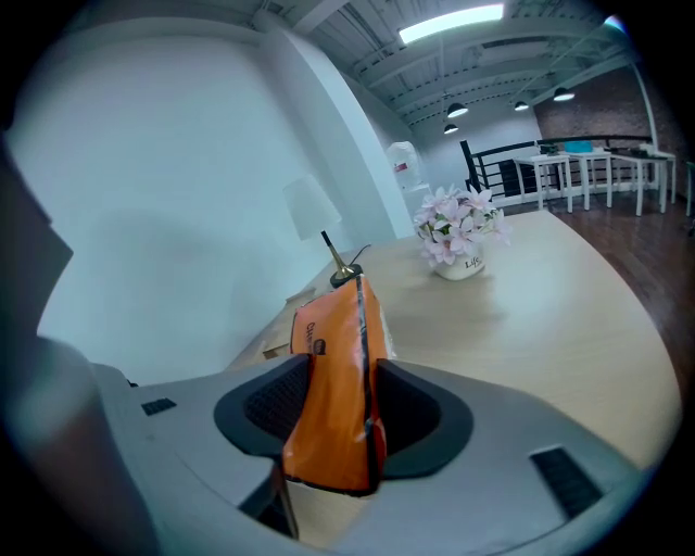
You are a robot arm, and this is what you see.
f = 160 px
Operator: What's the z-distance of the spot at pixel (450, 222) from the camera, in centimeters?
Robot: 26.1 cm
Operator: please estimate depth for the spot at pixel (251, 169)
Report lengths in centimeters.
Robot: 59.1 cm
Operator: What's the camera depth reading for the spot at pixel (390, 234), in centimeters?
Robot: 106.5 cm
